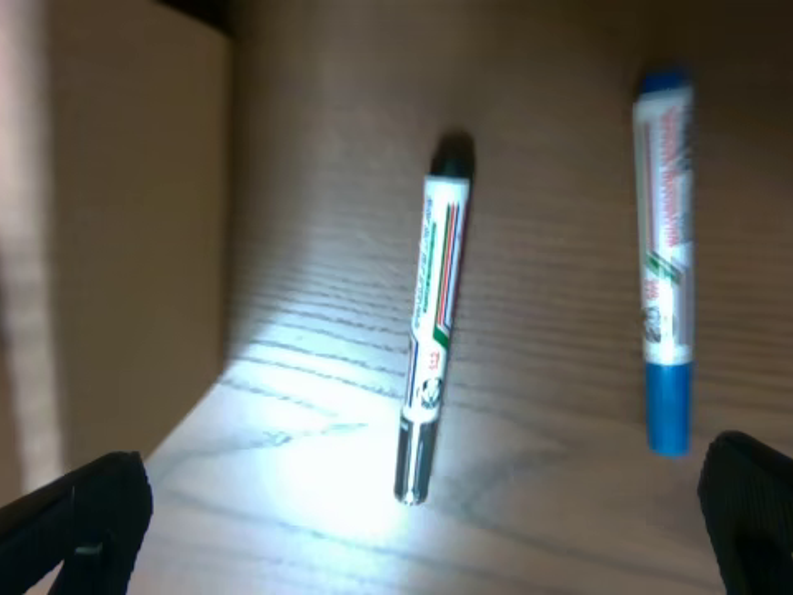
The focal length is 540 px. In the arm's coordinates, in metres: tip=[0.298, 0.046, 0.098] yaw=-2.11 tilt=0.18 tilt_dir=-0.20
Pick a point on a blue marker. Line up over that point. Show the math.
Blue marker: at (663, 104)
Where the gripper would land: (421, 317)
Offset right in the picture ≈ 0.075 m
Offset up in the picture ≈ 0.073 m
Picture right, in the arm's axes = (cos(yaw), sin(yaw)) = (cos(-2.11), sin(-2.11)) = (-0.513, -0.858)
Picture up, in the arm's axes = (-sin(yaw), cos(yaw)) = (0.858, -0.513)
Move = offset right * picture right + offset up * picture up = 0.075 * (-0.513, -0.858) + 0.073 * (0.858, -0.513) = (0.024, -0.102) m
New position = tip + move = (0.298, 0.046) + (0.024, -0.102) = (0.322, -0.056) m
Length of the move = sqrt(0.024^2 + (-0.102)^2) = 0.105 m
Lined up to begin with (within 0.02 m)? 0.105 >= 0.02, so no
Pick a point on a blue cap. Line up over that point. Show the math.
Blue cap: at (666, 377)
Where the gripper would land: (421, 317)
Offset right in the picture ≈ 0.089 m
Offset up in the picture ≈ -0.021 m
Picture right, in the arm's axes = (cos(yaw), sin(yaw)) = (cos(-2.11), sin(-2.11)) = (-0.513, -0.858)
Picture up, in the arm's axes = (-sin(yaw), cos(yaw)) = (0.858, -0.513)
Move = offset right * picture right + offset up * picture up = 0.089 * (-0.513, -0.858) + (-0.021) * (0.858, -0.513) = (-0.064, -0.066) m
New position = tip + move = (0.298, 0.046) + (-0.064, -0.066) = (0.234, -0.020) m
Length of the move = sqrt((-0.064)^2 + (-0.066)^2) = 0.092 m
Lined up to begin with (within 0.02 m)? 0.092 >= 0.02, so no
